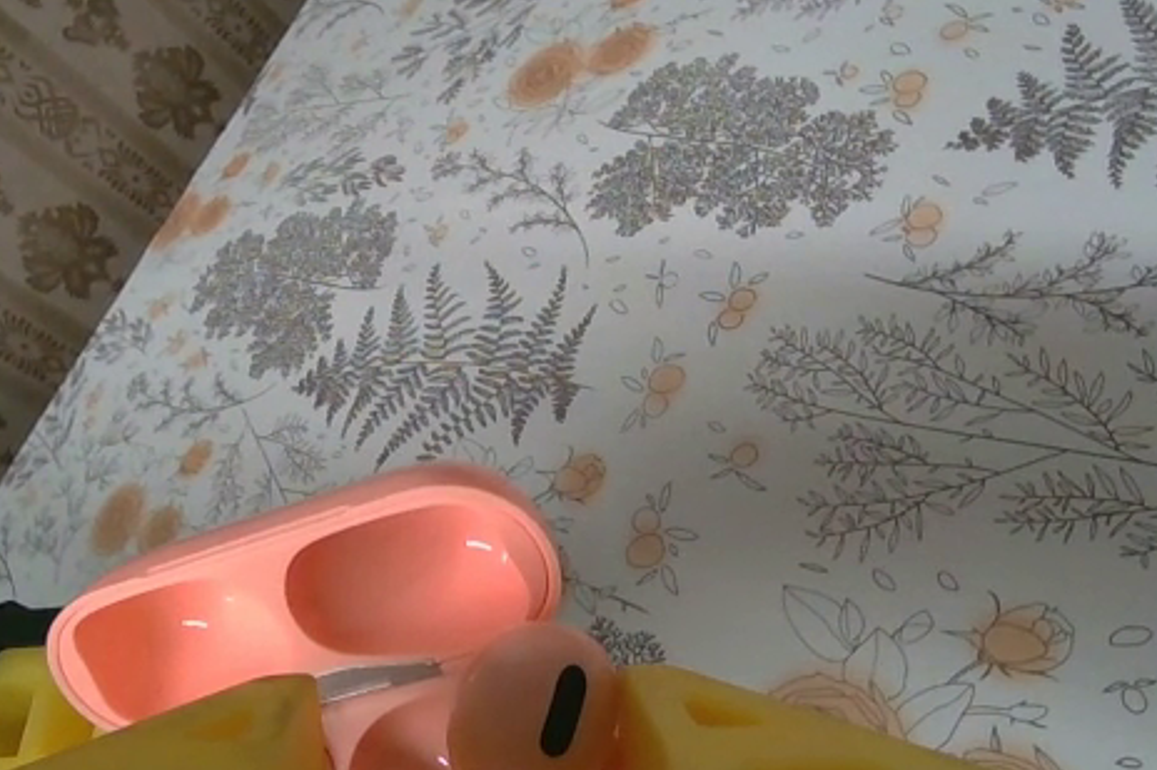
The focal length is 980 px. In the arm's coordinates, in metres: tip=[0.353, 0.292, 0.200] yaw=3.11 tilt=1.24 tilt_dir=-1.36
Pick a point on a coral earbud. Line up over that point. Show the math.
Coral earbud: at (532, 726)
Where the gripper would land: (466, 716)
Error right in the picture ≈ 0.008 m
Error up in the picture ≈ -0.003 m
Picture right, in the arm's axes = (cos(yaw), sin(yaw)) = (cos(3.11), sin(3.11)) = (-1.000, 0.032)
Picture up, in the arm's axes = (-sin(yaw), cos(yaw)) = (-0.032, -1.000)
Move = error right × picture right + error up × picture up = 0.008 × (-1.000, 0.032) + (-0.003) × (-0.032, -1.000) = (-0.008, 0.003) m
Target = tip + move = (0.353, 0.292) + (-0.008, 0.003) = (0.345, 0.295) m
Length of the move = √((-0.008)² + 0.003²) = 0.009 m
Lined up to begin with (within 0.02 m)? 0.009 < 0.02, so yes
